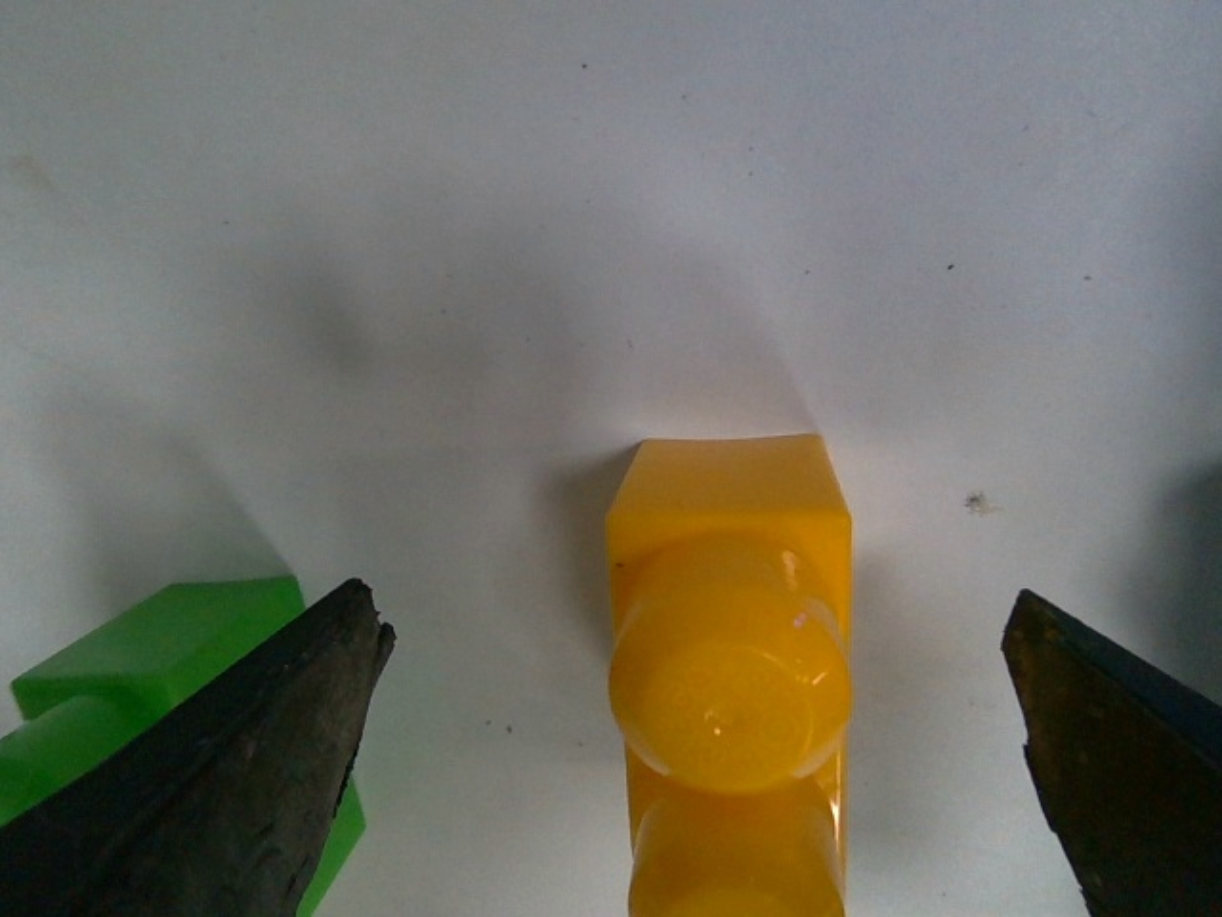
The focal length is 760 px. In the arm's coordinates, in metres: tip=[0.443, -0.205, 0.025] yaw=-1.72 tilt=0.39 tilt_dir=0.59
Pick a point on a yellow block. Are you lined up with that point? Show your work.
Yellow block: at (728, 530)
Going straight down, the gripper lands at: (677, 629)
Gap right in the picture: about 0.006 m
Gap up in the picture: about 0.016 m
Picture right, in the arm's axes = (cos(yaw), sin(yaw)) = (cos(-1.72), sin(-1.72)) = (-0.149, -0.989)
Picture up, in the arm's axes = (-sin(yaw), cos(yaw)) = (0.989, -0.149)
Move = gap right * picture right + gap up * picture up = 0.006 * (-0.149, -0.989) + 0.016 * (0.989, -0.149) = (0.015, -0.008) m
Goal = tip + move = (0.443, -0.205) + (0.015, -0.008) = (0.458, -0.213) m
Distance to move = sqrt(0.015^2 + (-0.008)^2) = 0.017 m
Lined up (within 0.02 m)? 0.017 < 0.02, so yes
